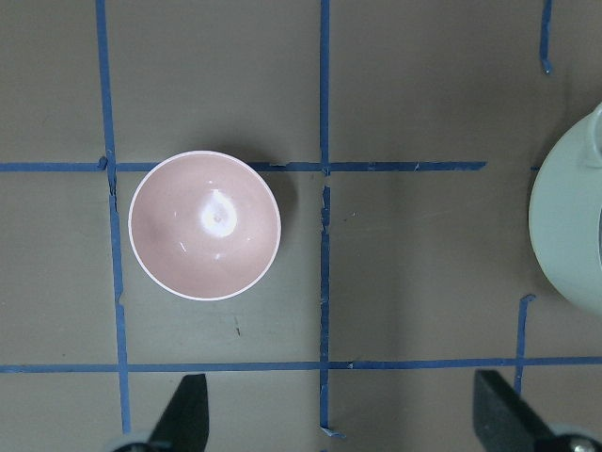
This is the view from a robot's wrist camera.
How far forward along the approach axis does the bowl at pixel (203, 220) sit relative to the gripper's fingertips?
about 33.5 cm
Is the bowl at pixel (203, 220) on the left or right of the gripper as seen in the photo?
left
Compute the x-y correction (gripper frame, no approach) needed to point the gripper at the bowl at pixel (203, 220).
left 12.5 cm; up 3.0 cm
